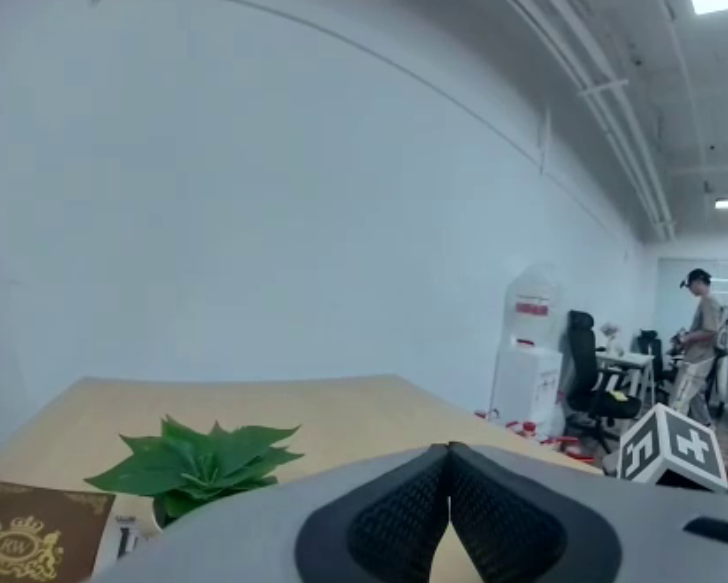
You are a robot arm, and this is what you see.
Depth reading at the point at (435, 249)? 121 cm from the camera.
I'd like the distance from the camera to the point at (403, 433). About 53 cm.
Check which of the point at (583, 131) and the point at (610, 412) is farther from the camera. the point at (583, 131)
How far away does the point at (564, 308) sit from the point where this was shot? 174 cm.
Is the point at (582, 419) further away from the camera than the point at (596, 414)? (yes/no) Yes
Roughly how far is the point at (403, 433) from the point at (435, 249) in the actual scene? They're about 88 cm apart.
